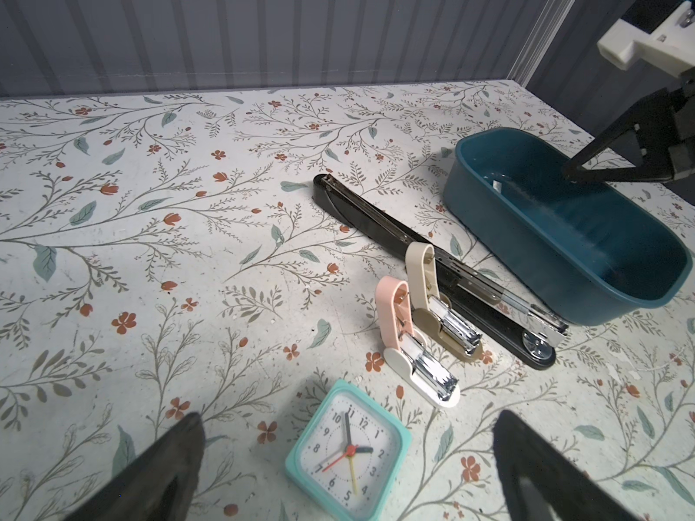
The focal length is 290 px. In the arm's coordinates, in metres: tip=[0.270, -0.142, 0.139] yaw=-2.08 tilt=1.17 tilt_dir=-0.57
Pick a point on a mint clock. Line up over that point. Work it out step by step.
Mint clock: pixel (348, 455)
Spot straight below the gripper: (318, 473)
Error right in the picture ≈ 0.018 m
Error up in the picture ≈ 0.009 m
Picture right, in the arm's axes = (cos(yaw), sin(yaw)) = (cos(-2.08), sin(-2.08)) = (-0.487, -0.873)
Picture up, in the arm's axes = (-sin(yaw), cos(yaw)) = (0.873, -0.487)
Move = error right × picture right + error up × picture up = 0.018 × (-0.487, -0.873) + 0.009 × (0.873, -0.487) = (-0.001, -0.020) m
New position = tip + move = (0.270, -0.142) + (-0.001, -0.020) = (0.269, -0.162) m
Distance to move = √((-0.001)² + (-0.020)²) = 0.02002 m
Lined up before the move (within 0.02 m)? 0.02002 ≥ 0.02, so no
